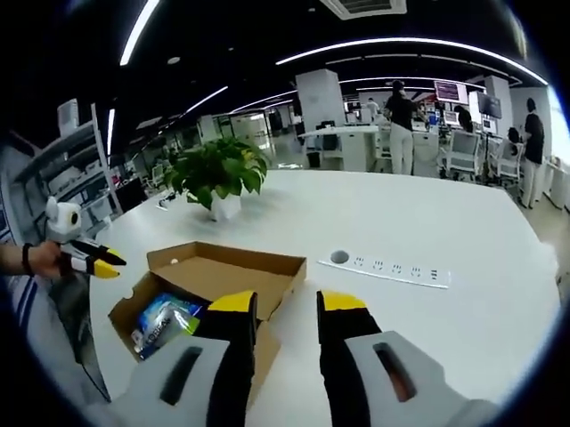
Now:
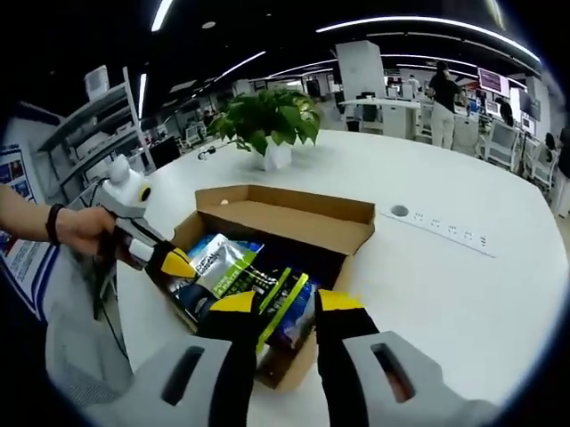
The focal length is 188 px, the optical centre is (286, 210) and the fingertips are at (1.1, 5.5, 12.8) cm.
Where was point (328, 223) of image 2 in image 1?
[260, 280]
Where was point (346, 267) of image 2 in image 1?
[260, 331]
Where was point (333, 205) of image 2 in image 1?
[267, 260]
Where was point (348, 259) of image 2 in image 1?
[263, 324]
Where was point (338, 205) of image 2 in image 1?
[272, 260]
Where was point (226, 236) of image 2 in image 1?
[175, 295]
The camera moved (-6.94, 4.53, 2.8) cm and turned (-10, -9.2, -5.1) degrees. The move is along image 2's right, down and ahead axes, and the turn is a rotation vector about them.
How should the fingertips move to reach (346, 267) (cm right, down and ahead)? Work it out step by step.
Same point in image 1: (260, 331)
Lens distortion: too large to triangulate
Estimated depth ≈ 17.5 cm
Right of the camera ≈ 6.0 cm
Down from the camera ≈ 5.7 cm
Offset = (right, down, depth) − fingertips = (6.0, 5.7, 17.5) − (1.1, 5.5, 12.8) = (4.9, 0.2, 4.7) cm
Between the fingers? no
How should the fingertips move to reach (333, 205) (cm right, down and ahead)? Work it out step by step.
Same point in image 1: (267, 260)
Lens distortion: small
Without the rotation = (267, 260) rotated by (10, 9.2, 5.1) degrees = (295, 225)
Disparity in x = 295 − 333 = -38 px
Pixels from centre = 295 − 286 = 9 px
Depth = (focal length × move right − pixels from centre × move ahead) / disparity = (188 × (-6.94) − 9 × 2.8) / (-38) = (-1304.72 − 25.2) / (-38) = -1329.92 / (-38) = 35.0 cm
Right of the camera ≈ 9.0 cm
Down from the camera ≈ -1.0 cm
Offset = (right, down, depth) − fingertips = (9.0, -1.0, 35.0) − (1.1, 5.5, 12.8) = (7.9, -6.5, 22.2) cm
Between the fingers? no
